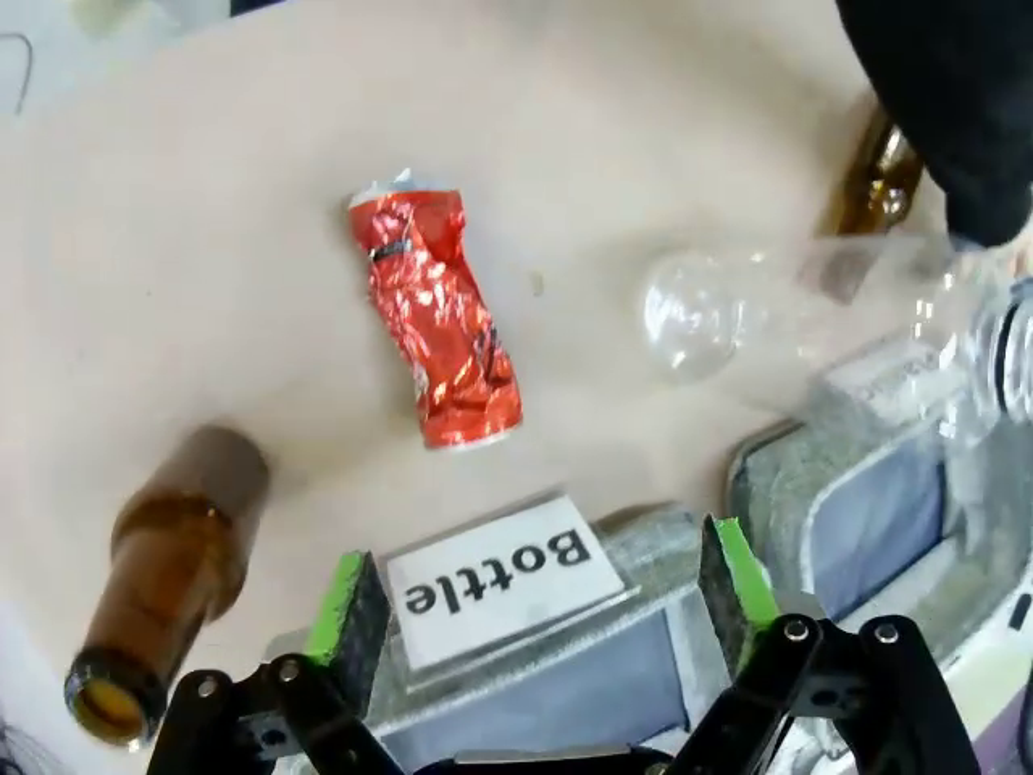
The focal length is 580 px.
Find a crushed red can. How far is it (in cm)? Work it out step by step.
Pixel: (439, 315)
Edges: (397, 189), (474, 442)
Size in pixels = √((474 − 397)² + (442 − 189)²) = 264 px
Physical size ≈ 11.9 cm
Distance = focal length × physical size / size in pixels = 580 × 11.9 / 264 = 26.1 cm
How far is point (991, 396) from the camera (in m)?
0.149
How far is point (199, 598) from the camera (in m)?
0.160
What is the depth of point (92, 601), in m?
0.264
